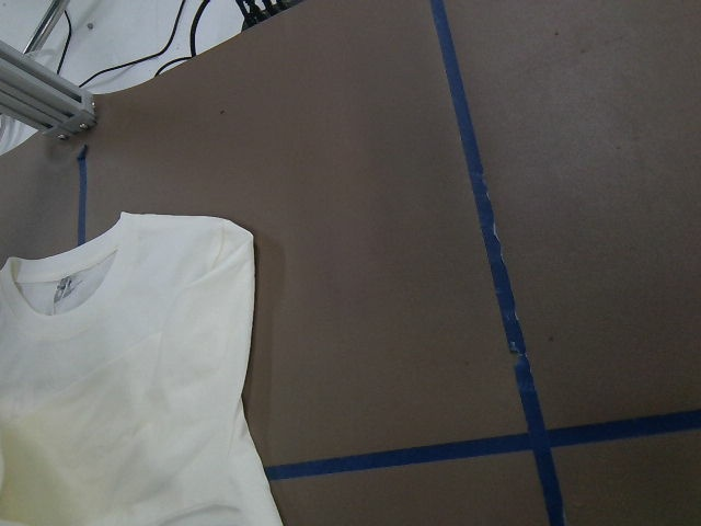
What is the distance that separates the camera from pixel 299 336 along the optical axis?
38.9cm

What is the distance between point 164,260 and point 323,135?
0.613 feet

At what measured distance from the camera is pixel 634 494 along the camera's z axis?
278 millimetres

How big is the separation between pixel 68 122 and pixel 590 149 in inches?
20.00

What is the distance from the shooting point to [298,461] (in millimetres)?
365

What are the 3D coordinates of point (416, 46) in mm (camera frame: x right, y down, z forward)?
(52, -173, 408)

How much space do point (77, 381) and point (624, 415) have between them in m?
0.456

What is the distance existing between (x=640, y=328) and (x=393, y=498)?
18.6 centimetres

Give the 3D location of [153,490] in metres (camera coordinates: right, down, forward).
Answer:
(-0.158, 0.183, 0.404)

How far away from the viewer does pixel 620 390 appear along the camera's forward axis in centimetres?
29.2

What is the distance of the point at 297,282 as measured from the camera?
0.402 meters

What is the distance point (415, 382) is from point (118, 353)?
0.283m

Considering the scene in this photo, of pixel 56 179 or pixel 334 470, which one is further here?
pixel 56 179

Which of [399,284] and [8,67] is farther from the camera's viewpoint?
[8,67]

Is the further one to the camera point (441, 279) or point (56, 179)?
point (56, 179)

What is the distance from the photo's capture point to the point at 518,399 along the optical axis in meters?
0.314

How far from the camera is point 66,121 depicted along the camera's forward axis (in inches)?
21.11

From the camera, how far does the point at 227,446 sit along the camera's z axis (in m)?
0.390

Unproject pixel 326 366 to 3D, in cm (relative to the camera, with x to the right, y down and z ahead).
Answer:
(-1.8, 7.8, 37.3)

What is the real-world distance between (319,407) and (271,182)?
19.3cm

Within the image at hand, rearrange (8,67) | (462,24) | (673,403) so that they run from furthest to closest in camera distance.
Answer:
(8,67) > (462,24) > (673,403)

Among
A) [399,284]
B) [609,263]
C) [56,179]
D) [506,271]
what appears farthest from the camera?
[56,179]

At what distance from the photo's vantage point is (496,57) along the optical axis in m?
0.376
